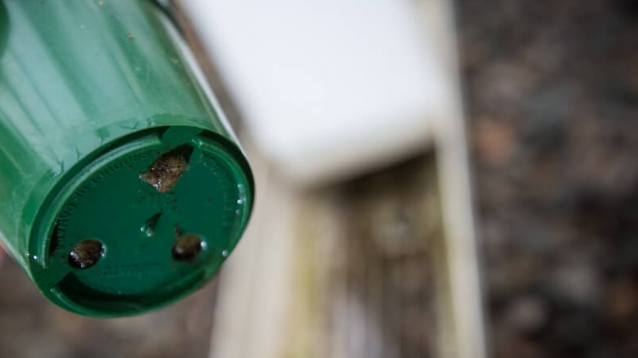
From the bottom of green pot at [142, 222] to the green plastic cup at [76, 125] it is 2 cm.
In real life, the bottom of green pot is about 4 cm long.
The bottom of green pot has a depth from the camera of 12 cm.
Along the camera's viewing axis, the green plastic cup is 11 cm out.
